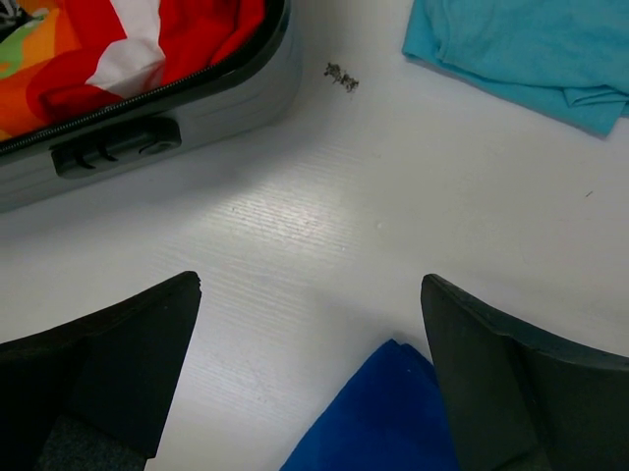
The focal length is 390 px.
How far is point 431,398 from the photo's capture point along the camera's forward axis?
0.871 feet

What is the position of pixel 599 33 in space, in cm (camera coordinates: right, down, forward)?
(19.2, -13.9, 26.6)

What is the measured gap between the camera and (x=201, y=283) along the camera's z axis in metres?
0.313

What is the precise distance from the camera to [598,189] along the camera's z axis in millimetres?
276

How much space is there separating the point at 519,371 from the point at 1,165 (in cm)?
28.1

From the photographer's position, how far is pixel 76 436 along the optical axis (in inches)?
3.02

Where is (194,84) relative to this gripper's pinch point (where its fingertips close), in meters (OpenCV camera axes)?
(-0.062, -0.097, 0.052)

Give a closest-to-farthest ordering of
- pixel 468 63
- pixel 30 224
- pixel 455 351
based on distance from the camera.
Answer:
pixel 455 351, pixel 468 63, pixel 30 224

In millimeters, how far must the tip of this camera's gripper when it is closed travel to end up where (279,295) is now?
160

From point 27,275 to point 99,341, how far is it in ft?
1.080

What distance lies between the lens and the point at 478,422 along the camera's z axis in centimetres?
9.4

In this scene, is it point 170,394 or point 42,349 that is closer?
point 42,349

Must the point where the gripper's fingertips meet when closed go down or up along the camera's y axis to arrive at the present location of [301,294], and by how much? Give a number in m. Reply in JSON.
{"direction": "down", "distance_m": 0.029}

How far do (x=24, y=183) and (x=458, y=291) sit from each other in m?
0.300

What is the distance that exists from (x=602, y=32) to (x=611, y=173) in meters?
0.098

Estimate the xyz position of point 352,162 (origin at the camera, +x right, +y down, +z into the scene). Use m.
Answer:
(0.023, -0.055, 0.303)

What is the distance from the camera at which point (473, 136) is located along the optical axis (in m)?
0.291

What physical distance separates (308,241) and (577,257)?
0.197 meters

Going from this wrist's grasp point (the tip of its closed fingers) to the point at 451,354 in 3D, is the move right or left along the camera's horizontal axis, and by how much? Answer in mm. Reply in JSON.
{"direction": "right", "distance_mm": 43}

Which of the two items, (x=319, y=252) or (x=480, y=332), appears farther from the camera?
(x=319, y=252)

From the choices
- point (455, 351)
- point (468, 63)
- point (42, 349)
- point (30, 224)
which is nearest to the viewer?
point (42, 349)

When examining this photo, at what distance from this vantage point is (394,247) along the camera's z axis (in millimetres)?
294

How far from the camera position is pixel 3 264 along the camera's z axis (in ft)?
1.113

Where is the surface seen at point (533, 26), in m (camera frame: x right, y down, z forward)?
(0.151, -0.148, 0.274)

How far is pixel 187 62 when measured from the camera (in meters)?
0.237

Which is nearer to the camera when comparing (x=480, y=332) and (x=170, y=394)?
(x=480, y=332)

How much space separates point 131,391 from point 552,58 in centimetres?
32.0
